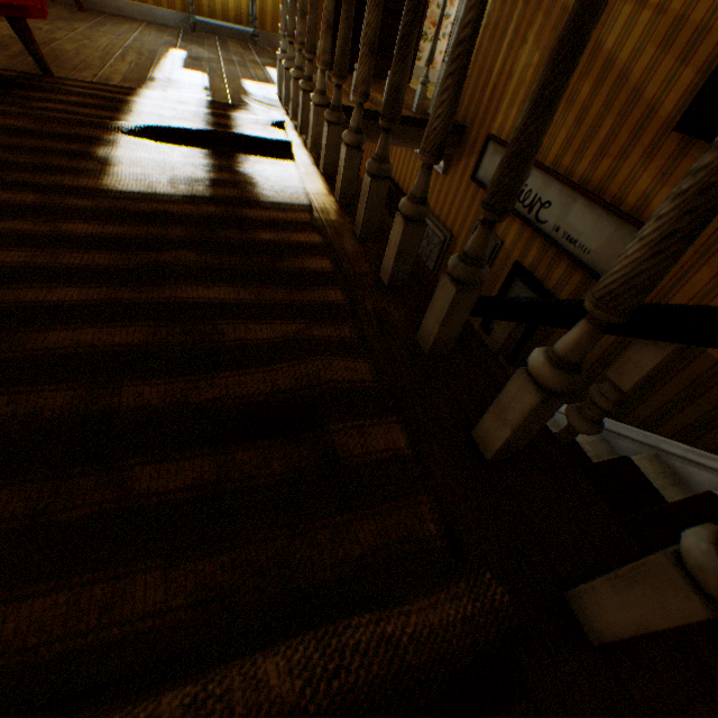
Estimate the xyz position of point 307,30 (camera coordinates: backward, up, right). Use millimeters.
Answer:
(-2010, 1837, -286)

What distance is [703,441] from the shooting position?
2020 mm

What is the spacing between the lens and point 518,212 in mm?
3109

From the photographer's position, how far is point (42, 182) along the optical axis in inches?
49.1

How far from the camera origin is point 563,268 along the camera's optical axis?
109 inches

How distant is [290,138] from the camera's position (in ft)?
7.37

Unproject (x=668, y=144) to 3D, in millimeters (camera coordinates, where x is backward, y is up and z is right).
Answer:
(-2076, 1242, 1787)

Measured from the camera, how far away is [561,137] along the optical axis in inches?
107

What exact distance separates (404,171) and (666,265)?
5.17 meters

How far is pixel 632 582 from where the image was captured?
53cm

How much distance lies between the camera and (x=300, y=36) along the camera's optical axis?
2.26m

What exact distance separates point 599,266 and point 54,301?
293 centimetres

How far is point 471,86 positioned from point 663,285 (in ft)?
9.17

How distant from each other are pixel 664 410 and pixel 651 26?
7.47ft

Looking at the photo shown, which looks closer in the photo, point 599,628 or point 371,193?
point 599,628

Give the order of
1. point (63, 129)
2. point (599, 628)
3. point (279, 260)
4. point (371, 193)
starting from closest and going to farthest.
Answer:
1. point (599, 628)
2. point (279, 260)
3. point (371, 193)
4. point (63, 129)

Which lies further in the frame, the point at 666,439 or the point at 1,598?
the point at 666,439

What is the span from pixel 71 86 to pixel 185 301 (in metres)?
2.13

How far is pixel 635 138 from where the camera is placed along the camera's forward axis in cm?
223

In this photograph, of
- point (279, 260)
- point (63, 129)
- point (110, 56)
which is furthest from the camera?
point (110, 56)

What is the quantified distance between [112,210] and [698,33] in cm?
300

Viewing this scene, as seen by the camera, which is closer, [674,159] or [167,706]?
[167,706]

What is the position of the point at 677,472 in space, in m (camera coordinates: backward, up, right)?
(-2.15, -0.68, 1.90)
